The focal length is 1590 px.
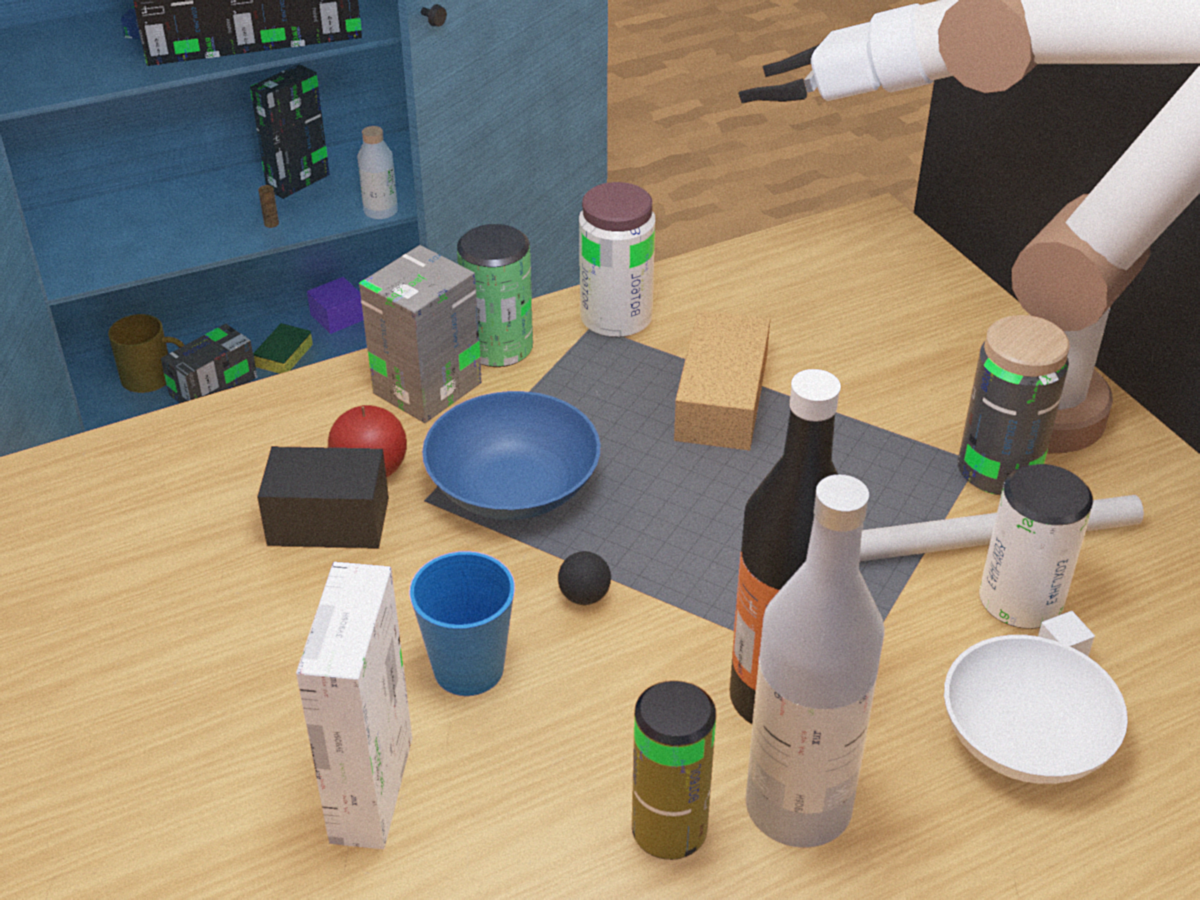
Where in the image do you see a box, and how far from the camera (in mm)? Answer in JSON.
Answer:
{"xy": [356, 704], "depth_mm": 989}

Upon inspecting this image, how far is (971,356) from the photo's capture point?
150.3cm

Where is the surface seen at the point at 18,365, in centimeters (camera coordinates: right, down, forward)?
(-79.5, -11.6, 216.7)

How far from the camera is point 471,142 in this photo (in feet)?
7.089

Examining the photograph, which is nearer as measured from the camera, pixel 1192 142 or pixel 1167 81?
pixel 1192 142

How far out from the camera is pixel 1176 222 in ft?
4.610

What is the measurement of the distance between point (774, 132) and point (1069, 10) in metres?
1.987

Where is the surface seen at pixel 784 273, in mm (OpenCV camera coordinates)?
(187, -179, 1603)

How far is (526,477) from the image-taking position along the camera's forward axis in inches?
53.90

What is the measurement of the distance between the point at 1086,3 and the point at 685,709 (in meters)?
0.635

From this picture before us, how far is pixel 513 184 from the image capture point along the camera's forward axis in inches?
90.08

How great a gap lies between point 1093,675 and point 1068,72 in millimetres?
604

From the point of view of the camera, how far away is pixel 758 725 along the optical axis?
104.8 centimetres

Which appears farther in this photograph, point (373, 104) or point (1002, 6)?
point (373, 104)

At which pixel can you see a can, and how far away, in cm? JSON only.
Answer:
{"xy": [500, 291], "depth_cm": 142.7}

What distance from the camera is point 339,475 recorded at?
4.238ft

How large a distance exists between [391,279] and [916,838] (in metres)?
0.643

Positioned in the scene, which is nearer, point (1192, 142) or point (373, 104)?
point (1192, 142)

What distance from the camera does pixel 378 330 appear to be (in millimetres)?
1396
